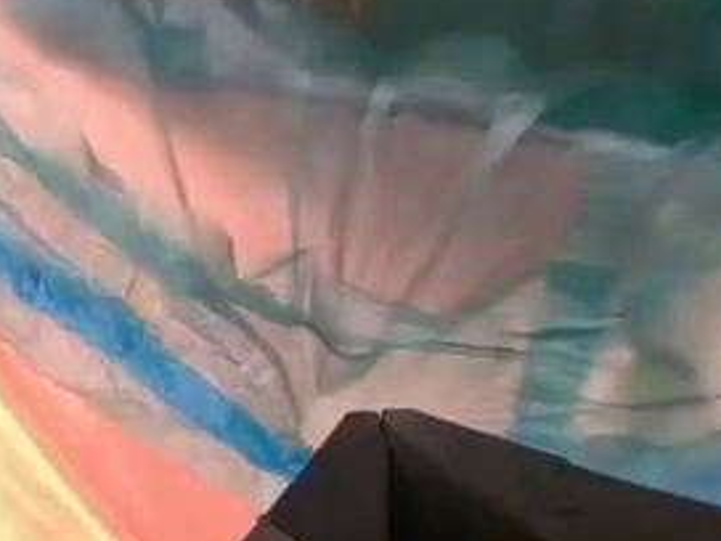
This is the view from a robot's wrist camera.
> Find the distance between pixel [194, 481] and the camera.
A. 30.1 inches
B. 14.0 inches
B
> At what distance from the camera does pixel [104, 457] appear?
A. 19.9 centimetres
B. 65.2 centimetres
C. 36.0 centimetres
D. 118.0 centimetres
C
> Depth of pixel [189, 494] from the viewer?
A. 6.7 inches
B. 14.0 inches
B
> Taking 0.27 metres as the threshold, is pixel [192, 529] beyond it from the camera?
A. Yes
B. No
A
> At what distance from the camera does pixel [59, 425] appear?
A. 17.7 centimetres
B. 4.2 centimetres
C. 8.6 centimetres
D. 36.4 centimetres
D
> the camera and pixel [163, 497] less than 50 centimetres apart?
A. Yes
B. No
A
